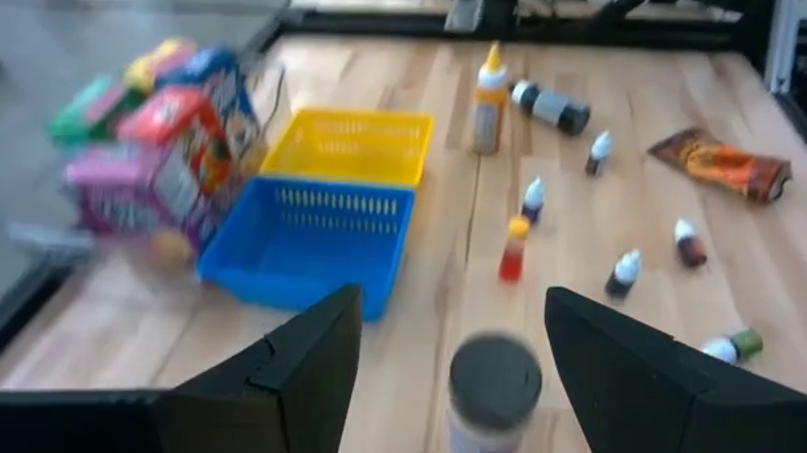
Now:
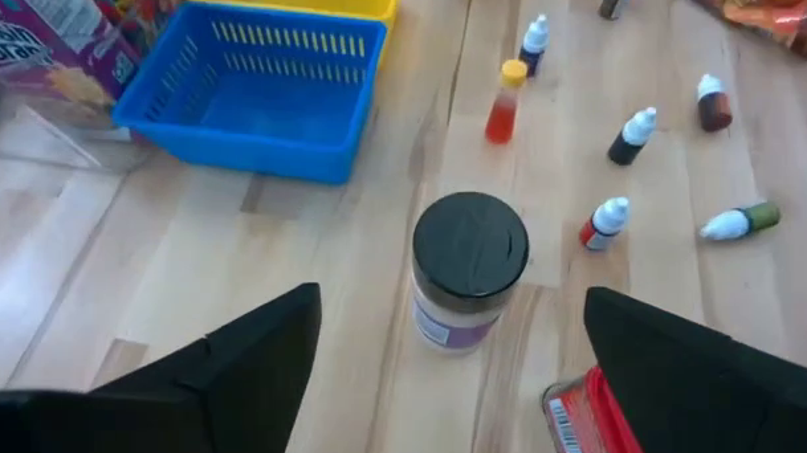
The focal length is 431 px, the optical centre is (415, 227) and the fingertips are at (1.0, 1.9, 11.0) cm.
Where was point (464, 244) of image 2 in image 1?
[491, 374]
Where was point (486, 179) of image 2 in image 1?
[503, 314]
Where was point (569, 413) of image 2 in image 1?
out of view
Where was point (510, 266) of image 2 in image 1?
[528, 391]
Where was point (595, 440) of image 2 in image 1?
out of view
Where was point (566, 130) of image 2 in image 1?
[567, 269]
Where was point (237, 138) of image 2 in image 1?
[289, 280]
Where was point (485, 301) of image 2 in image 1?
[510, 421]
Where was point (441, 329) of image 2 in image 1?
[473, 450]
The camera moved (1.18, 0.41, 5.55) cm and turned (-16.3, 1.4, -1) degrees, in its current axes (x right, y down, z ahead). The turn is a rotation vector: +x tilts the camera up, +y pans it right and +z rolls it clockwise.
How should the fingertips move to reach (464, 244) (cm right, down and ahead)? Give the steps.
Same point in image 1: (491, 374)
Lens distortion: small, but the shift is too small to rely on once the turn is undone
Estimated depth ≈ 16.2 cm
Right of the camera = (x − centre x) × depth ÷ focal length = (464 − 415) × 16.2 ÷ 431 = 1.8 cm
Down from the camera = (y − centre y) × depth ÷ focal length = (244 − 227) × 16.2 ÷ 431 = 0.6 cm
Offset = (right, down, depth) − fingertips = (1.8, 0.6, 16.2) − (1.0, 1.9, 11.0) = (0.8, -1.3, 5.2) cm
Between the fingers? no
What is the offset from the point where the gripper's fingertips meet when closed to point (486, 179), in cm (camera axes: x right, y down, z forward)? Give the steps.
Same point in image 1: (503, 314)
Lens distortion: small
Without the rotation = (503, 314) rotated by (16.3, -1.4, 1) degrees = (490, 191)
Parallax in y = 191 − 179 = 12 px
Pixels from centre = 191 − 227 = -36 px
Depth = (focal length × move down − pixels from centre × move ahead) ÷ parallax = (431 × 0.41 − (-36) × 5.55) ÷ 12 = (176.71 − (-199.8)) ÷ 12 = 376.51 ÷ 12 = 31.4 cm
Right of the camera = (x − centre x) × depth ÷ focal length = (486 − 415) × 31.4 ÷ 431 = 5.2 cm
Down from the camera = (y − centre y) × depth ÷ focal length = (179 − 227) × 31.4 ÷ 431 = -3.5 cm
Offset = (right, down, depth) − fingertips = (5.2, -3.5, 31.4) − (1.0, 1.9, 11.0) = (4.2, -5.4, 20.4) cm
Between the fingers? no
